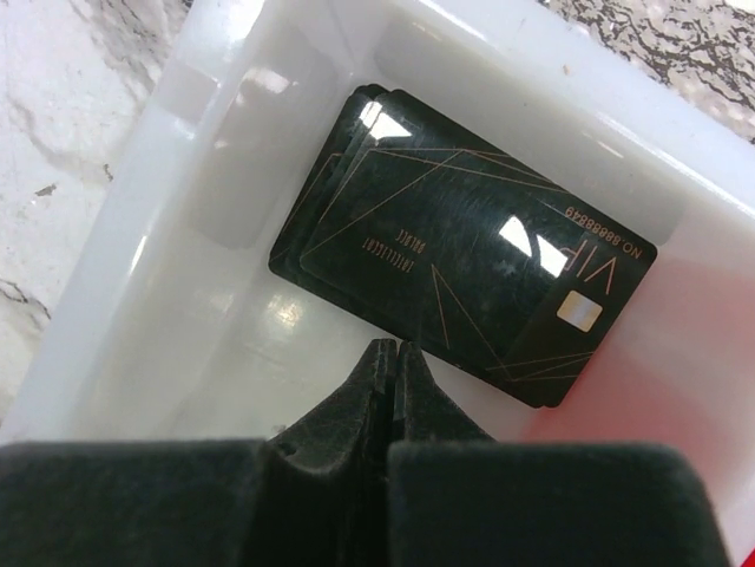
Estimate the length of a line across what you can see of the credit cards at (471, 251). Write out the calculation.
Real span ≈ 9.3 cm
Endpoints: (312, 169), (611, 324)
Apparent span = sqrt((611 - 312)^2 + (324 - 169)^2) = 337 px
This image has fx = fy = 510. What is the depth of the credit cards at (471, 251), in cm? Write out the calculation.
Distance = focal length * real span / apparent span = 510 * 9.3 / 337 = 14.1 cm
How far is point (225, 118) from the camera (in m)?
0.073
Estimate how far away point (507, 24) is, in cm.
6.9
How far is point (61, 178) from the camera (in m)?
0.148
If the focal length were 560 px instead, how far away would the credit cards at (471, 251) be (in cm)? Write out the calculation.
Distance = focal length * real span / apparent span = 560 * 9.3 / 337 = 15.5 cm
